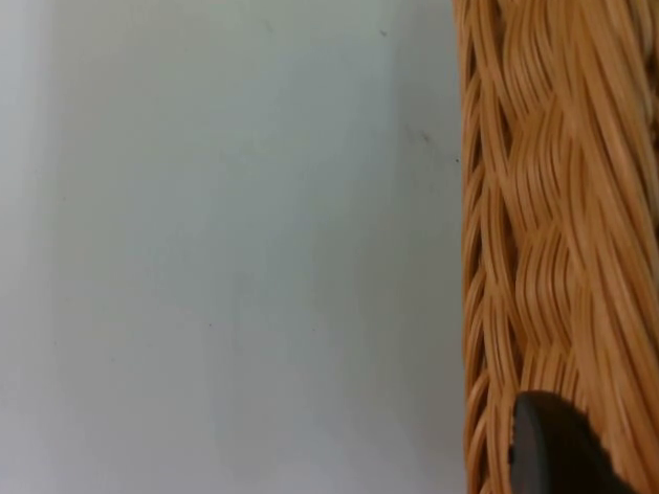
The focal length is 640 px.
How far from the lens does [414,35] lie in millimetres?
357

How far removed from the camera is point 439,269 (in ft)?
1.064

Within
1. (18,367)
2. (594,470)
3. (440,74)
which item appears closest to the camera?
(594,470)

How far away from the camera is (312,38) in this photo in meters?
0.330

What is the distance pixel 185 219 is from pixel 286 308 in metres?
0.058

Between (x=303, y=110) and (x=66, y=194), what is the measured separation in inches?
4.64

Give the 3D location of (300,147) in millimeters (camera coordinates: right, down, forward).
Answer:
(-14, -48, 310)

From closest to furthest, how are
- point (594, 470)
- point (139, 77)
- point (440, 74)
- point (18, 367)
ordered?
1. point (594, 470)
2. point (18, 367)
3. point (139, 77)
4. point (440, 74)

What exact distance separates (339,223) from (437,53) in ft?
0.399

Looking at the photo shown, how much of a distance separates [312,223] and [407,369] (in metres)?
0.082

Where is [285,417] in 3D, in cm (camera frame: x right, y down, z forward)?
(-1.9, 7.2, 27.1)

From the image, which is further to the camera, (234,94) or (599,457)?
(234,94)

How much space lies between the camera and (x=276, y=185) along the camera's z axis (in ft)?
0.980

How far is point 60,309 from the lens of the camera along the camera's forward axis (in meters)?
0.245

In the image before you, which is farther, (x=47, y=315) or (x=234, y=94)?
(x=234, y=94)

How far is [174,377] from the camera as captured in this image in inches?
10.08

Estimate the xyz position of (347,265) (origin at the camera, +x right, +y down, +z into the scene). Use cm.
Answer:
(0.8, 0.9, 30.3)

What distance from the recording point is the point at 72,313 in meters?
0.247

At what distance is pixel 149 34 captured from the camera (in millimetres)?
293

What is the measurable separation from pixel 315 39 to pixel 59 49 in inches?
4.85

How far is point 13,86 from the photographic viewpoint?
0.261m

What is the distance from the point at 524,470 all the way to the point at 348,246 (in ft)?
0.660

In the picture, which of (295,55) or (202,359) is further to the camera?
(295,55)
